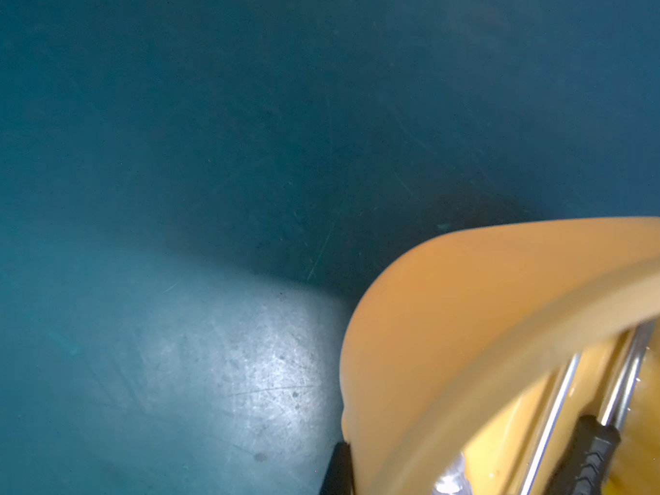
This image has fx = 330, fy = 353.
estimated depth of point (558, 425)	14.2 centimeters
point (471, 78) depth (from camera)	11.4 centimeters
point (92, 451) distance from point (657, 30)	27.5 centimeters
